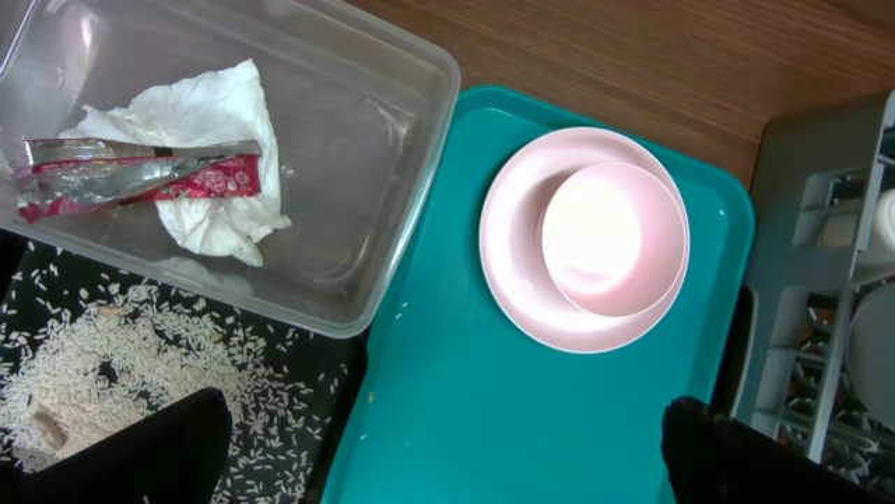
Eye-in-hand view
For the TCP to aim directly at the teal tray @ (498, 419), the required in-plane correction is 4.2 cm right and 22.1 cm down.
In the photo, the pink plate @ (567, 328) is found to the right of the gripper.
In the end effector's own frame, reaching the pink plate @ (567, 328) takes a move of 9.9 cm right, 15.2 cm down and 24.5 cm forward.
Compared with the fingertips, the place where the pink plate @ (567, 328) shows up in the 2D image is higher.
